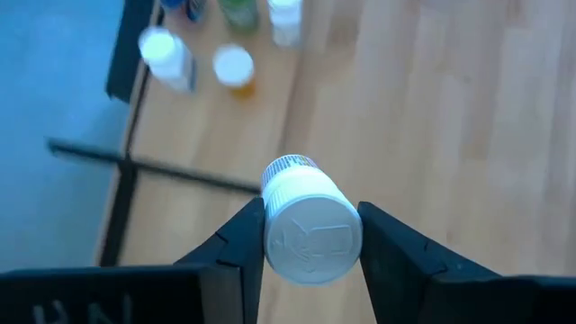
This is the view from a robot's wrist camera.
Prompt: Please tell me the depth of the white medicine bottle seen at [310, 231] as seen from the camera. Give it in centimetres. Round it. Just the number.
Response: 9

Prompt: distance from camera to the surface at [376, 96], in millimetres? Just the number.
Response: 457

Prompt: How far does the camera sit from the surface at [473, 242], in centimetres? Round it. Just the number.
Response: 44

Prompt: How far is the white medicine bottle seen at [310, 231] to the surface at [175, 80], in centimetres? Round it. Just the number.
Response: 35

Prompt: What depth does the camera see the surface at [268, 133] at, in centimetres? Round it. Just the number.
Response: 40

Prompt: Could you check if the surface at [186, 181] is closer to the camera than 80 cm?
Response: yes

